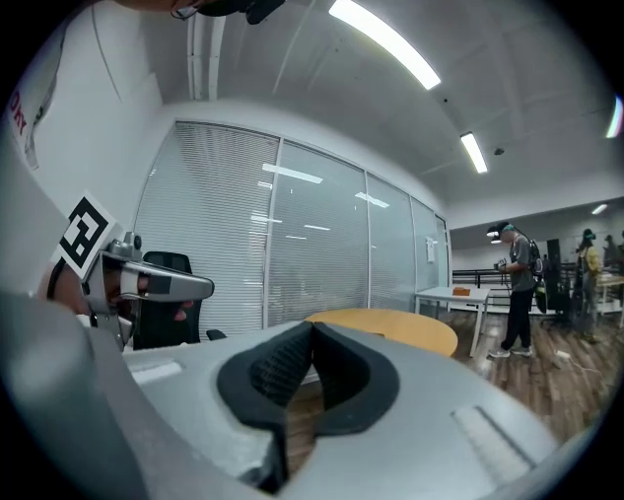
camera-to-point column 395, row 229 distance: 195 cm
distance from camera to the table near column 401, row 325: 86 cm
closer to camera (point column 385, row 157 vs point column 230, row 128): point column 230, row 128
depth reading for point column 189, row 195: 94 cm
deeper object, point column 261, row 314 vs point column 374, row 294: point column 374, row 294
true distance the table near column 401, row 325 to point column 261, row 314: 105 cm
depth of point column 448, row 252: 310 cm
